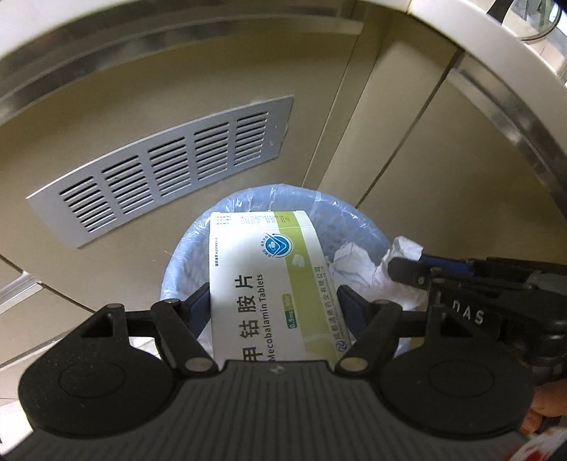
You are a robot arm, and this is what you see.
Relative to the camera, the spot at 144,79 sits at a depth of 12.0 cm.
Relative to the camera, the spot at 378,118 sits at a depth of 27.0 cm.
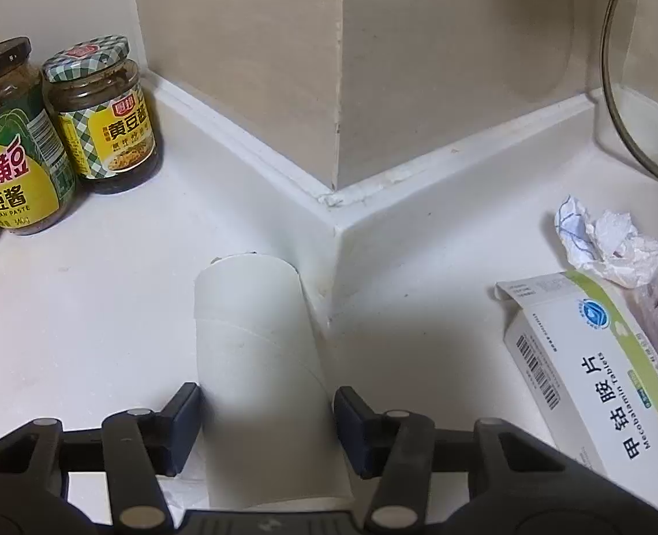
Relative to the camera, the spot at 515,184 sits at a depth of 26.5 cm.
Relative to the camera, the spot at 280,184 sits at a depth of 18.8 cm.
